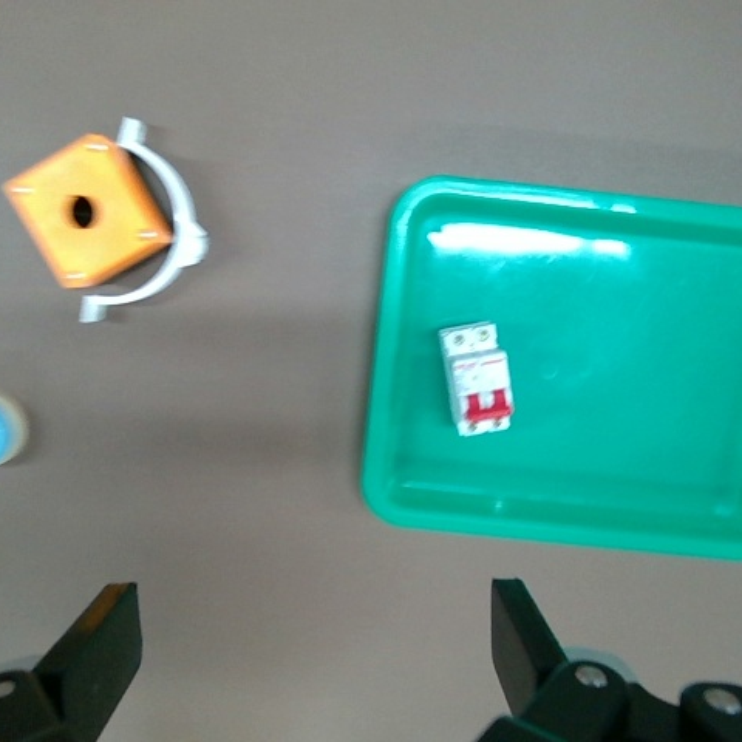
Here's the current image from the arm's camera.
- Swiping the white breaker toward the gripper: left or right, from the camera's view?
= left
- Would a leftward sideways sweep of the gripper, in the camera's view, be the direction that could clip the white breaker?
= no
